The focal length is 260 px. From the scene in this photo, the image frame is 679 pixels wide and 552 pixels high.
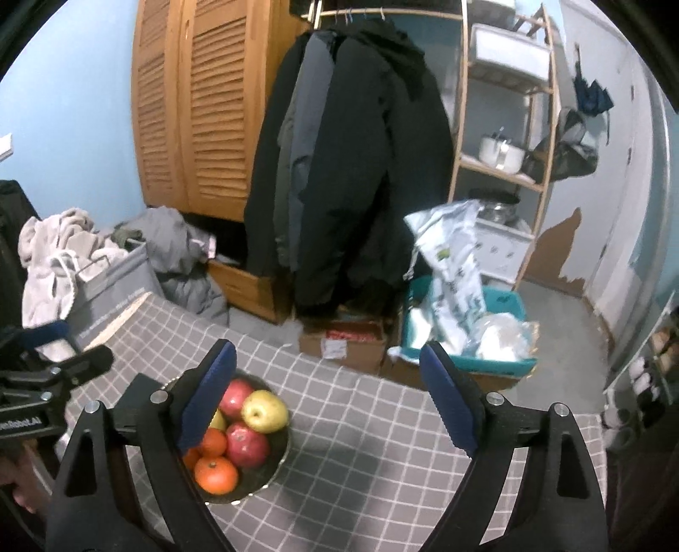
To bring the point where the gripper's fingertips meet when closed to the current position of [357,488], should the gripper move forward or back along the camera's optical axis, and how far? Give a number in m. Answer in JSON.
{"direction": "forward", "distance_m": 0.145}

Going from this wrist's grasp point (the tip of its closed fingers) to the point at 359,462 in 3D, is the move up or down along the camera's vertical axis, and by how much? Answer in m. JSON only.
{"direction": "down", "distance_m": 0.235}

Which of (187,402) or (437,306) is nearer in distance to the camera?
(187,402)

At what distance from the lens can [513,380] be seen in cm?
49.0

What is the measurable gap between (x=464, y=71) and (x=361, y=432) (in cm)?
87.5

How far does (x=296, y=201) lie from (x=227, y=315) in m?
0.663

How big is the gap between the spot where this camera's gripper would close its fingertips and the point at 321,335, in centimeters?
73.5

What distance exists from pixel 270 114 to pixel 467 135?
70.1 cm

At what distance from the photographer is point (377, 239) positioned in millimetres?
660

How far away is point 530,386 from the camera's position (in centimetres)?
75.5

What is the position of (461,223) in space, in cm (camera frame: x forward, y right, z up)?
(56.3, 32.0, 12.2)

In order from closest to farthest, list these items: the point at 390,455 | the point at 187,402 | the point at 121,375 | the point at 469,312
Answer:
the point at 187,402, the point at 390,455, the point at 121,375, the point at 469,312

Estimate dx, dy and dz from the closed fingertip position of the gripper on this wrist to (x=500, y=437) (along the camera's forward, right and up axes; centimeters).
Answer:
(-7.7, 4.8, -1.0)

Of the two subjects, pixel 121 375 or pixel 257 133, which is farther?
pixel 257 133

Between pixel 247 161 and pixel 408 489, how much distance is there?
0.833m

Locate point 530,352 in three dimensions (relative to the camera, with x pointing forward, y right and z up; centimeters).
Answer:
(44.7, 46.2, -17.8)

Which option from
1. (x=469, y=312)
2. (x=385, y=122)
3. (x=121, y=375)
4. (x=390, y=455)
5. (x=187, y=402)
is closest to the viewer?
(x=187, y=402)

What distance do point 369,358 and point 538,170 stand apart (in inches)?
32.08

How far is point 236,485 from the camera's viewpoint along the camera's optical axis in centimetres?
27.0

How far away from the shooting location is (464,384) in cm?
7.8

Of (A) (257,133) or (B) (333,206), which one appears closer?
(B) (333,206)

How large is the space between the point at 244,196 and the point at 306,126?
0.328m

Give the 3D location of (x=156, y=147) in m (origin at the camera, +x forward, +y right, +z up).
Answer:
(0.791, -0.687, 0.511)

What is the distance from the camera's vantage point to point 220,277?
0.999m

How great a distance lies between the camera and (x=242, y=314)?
105.4cm

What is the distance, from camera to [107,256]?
0.464 metres

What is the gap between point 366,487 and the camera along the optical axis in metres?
0.276
